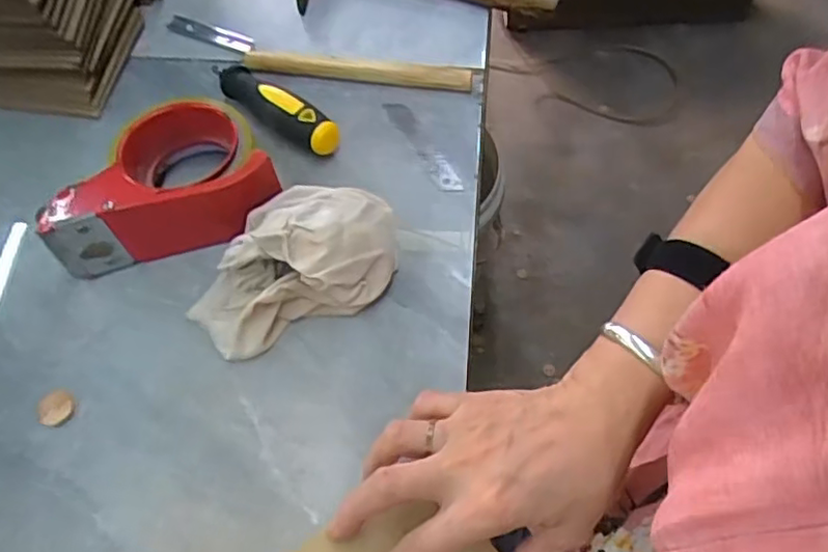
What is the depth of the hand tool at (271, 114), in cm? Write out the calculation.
Opposite edges: (218, 72), (338, 146)
Physical size parallel to the image plane ≈ 10.8 cm
Size in pixels = √((338 − 218)² + (146 − 72)²) = 141 px
Focal length ≈ 650 px
Depth = focal length × physical size ÷ size in pixels = 650 × 10.8 ÷ 141 = 49.8 cm
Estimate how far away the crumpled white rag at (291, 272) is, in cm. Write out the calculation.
Opposite edges: (186, 315), (396, 226)
Physical size parallel to the image plane ≈ 15.1 cm
Size in pixels = √((396 − 186)² + (315 − 226)²) = 228 px
Depth = focal length × physical size ÷ size in pixels = 650 × 15.1 ÷ 228 = 43.0 cm
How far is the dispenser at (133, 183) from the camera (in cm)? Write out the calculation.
Opposite edges: (73, 276), (244, 118)
Physical size parallel to the image plane ≈ 16.2 cm
Size in pixels = √((244 − 73)² + (276 − 118)²) = 233 px
Depth = focal length × physical size ÷ size in pixels = 650 × 16.2 ÷ 233 = 45.2 cm
